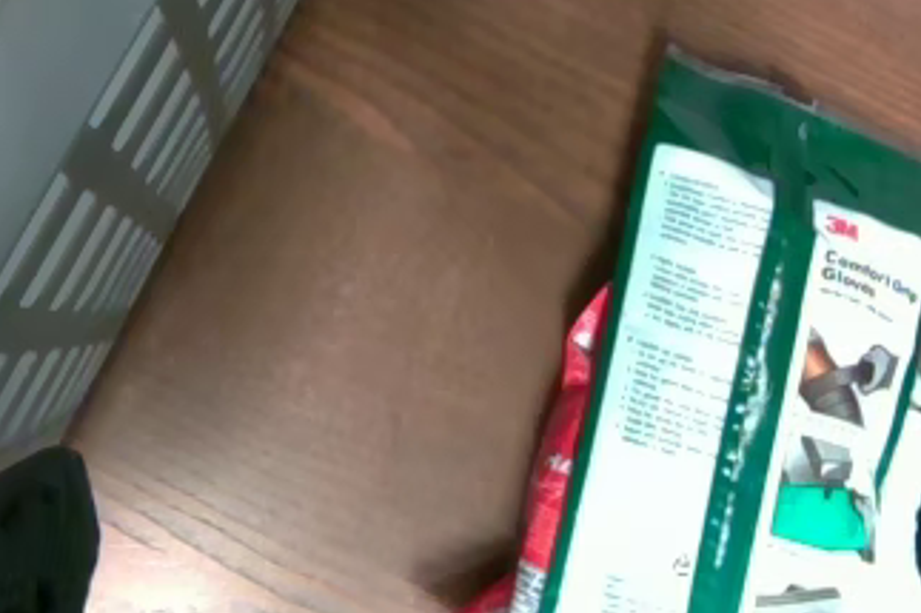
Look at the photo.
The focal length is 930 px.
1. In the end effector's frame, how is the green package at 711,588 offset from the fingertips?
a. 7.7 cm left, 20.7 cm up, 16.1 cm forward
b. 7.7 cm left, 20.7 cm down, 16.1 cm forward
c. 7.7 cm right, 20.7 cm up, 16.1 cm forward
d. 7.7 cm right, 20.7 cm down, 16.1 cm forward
d.
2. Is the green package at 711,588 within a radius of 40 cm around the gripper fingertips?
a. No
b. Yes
b.
